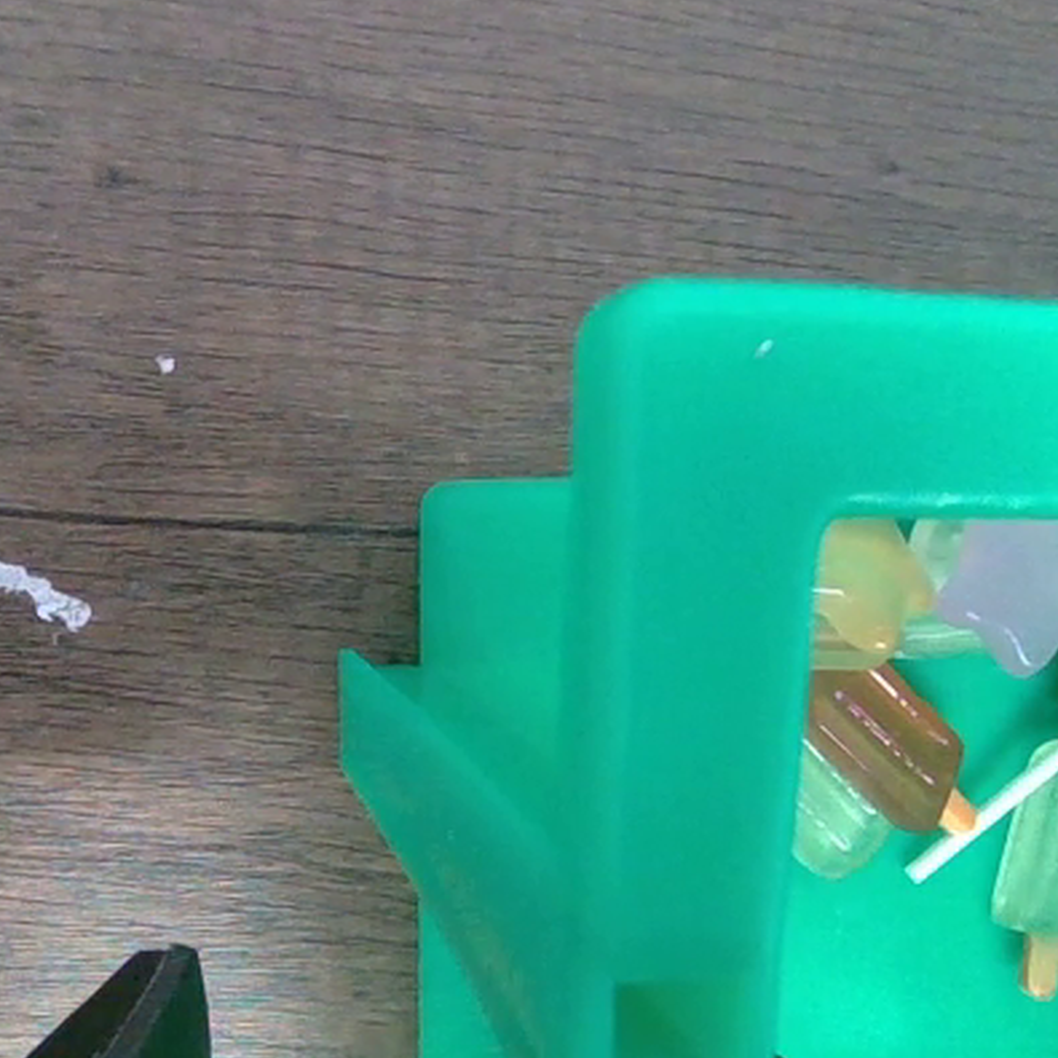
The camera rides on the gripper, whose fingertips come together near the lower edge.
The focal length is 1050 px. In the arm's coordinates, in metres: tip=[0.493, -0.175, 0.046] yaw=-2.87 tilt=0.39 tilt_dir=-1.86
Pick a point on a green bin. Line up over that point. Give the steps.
Green bin: at (574, 778)
Where the gripper would land: (338, 882)
Offset right in the picture ≈ 0.000 m
Offset up in the picture ≈ 0.031 m
Picture right, in the arm's axes = (cos(yaw), sin(yaw)) = (cos(-2.87), sin(-2.87)) = (-0.963, -0.268)
Picture up, in the arm's axes = (-sin(yaw), cos(yaw)) = (0.268, -0.963)
Move = offset right * picture right + offset up * picture up = 0.000 * (-0.963, -0.268) + 0.031 * (0.268, -0.963) = (0.008, -0.030) m
Target = tip + move = (0.493, -0.175) + (0.008, -0.030) = (0.501, -0.205) m
Length of the move = sqrt(0.008^2 + (-0.030)^2) = 0.031 m
Lined up before moving (within 0.02 m)? 0.031 >= 0.02, so no
